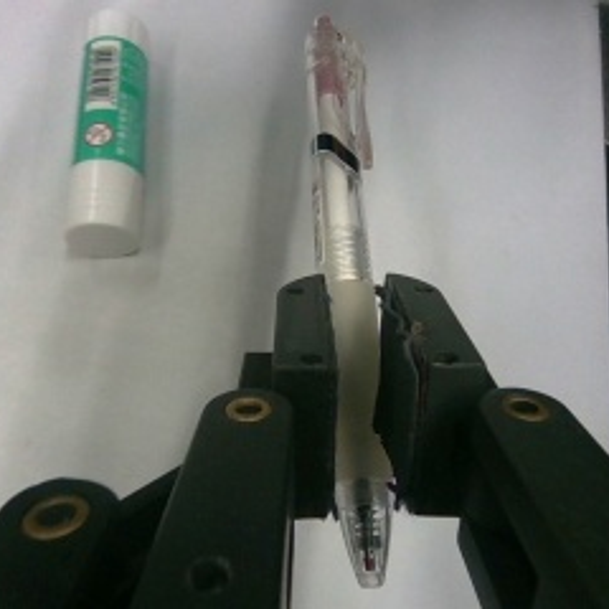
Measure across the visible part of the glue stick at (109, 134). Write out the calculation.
True size: about 2.3 cm
Edge pixels: (78, 133), (144, 137)
Size in pixels = sqrt((144 - 78)^2 + (137 - 133)^2) = 66 px
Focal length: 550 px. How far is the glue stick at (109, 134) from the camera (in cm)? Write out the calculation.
Depth = focal length * true size / size in pixels = 550 * 2.3 / 66 = 19.2 cm
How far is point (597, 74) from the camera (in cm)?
23.4
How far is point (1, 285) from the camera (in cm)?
20.1
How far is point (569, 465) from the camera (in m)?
0.061
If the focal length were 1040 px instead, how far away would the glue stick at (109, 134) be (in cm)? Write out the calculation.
Depth = focal length * true size / size in pixels = 1040 * 2.3 / 66 = 36.2 cm
